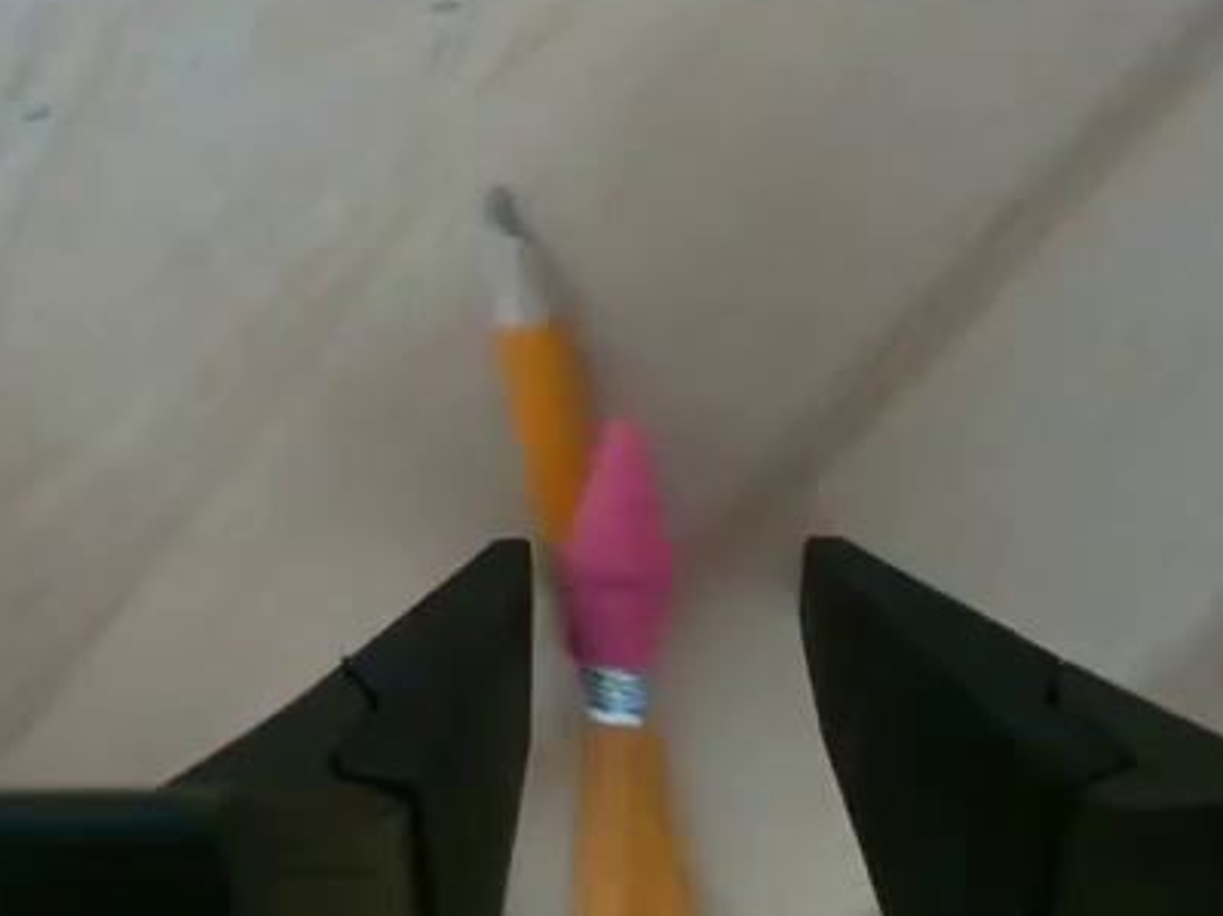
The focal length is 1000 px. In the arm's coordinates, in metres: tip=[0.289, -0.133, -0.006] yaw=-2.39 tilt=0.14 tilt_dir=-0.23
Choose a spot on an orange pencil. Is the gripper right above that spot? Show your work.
Orange pencil: pixel (623, 773)
Going straight down, the gripper lands at: (673, 588)
Offset right in the image ≈ -0.005 m
Offset up in the image ≈ -0.023 m
Image right, in the arm's axes = (cos(yaw), sin(yaw)) = (cos(-2.39), sin(-2.39)) = (-0.731, -0.683)
Image up, in the arm's axes = (-sin(yaw), cos(yaw)) = (0.683, -0.731)
Move = offset right * image right + offset up * image up = -0.005 * (-0.731, -0.683) + (-0.023) * (0.683, -0.731) = (-0.012, 0.020) m
Goal = tip + move = (0.289, -0.133) + (-0.012, 0.020) = (0.277, -0.113) m
Length of the move = sqrt((-0.012)^2 + 0.020^2) = 0.023 m
Lined up (within 0.02 m)? 0.023 >= 0.02, so no
